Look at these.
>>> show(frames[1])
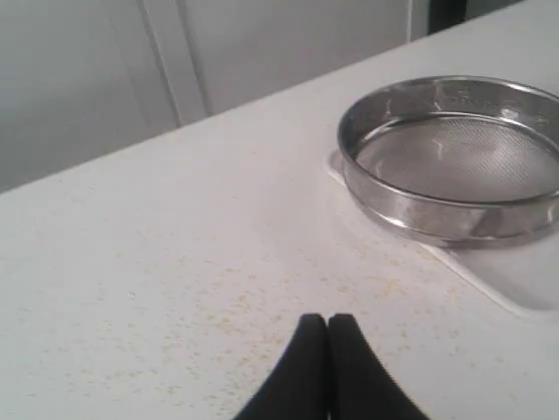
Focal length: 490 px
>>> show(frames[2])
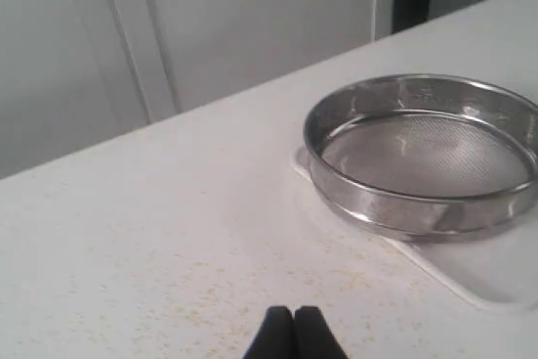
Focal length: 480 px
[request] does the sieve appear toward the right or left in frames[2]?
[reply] right
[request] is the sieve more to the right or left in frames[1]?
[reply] right
